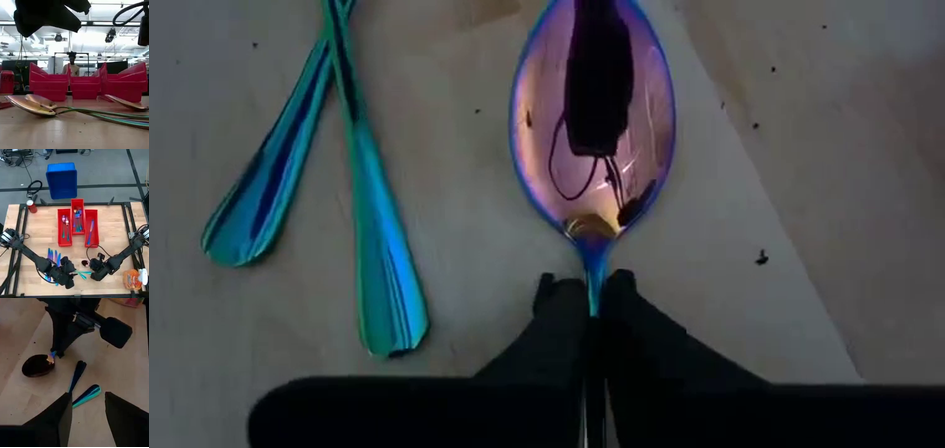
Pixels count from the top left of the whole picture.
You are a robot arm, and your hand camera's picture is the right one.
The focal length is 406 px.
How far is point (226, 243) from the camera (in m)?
0.11
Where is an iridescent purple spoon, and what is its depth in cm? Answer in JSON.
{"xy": [591, 113], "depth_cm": 9.7}
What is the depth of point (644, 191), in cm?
9.8
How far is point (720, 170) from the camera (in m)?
0.11
